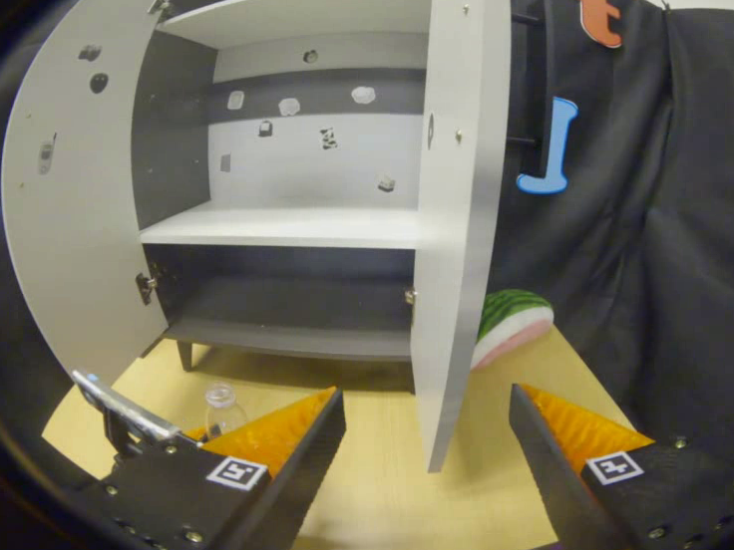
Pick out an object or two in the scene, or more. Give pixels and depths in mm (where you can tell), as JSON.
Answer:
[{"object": "watermelon-slice toy", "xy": [510, 325], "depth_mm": 596}, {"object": "bottle", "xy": [221, 408]}]

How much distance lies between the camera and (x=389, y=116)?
1.893ft

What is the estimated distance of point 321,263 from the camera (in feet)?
2.445

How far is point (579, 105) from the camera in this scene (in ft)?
1.854

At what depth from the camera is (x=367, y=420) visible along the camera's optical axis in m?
0.529

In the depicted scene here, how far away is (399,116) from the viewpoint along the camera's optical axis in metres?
0.575

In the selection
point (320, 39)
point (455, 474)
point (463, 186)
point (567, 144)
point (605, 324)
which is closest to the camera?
point (463, 186)

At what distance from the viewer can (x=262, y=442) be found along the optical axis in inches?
3.90

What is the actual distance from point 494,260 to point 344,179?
46.6 cm

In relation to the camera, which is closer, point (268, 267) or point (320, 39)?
point (320, 39)

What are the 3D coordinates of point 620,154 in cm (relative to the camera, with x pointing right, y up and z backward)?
(67.0, 37.1, -59.8)

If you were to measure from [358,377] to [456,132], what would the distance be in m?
0.592

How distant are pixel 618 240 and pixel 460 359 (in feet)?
2.915

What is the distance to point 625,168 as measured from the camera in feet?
1.998

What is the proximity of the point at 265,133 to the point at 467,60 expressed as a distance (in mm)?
597

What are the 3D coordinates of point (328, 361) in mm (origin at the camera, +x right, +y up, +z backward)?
(-92, -222, -702)

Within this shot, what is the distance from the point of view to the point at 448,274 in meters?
0.208

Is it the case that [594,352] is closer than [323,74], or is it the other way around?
[323,74]
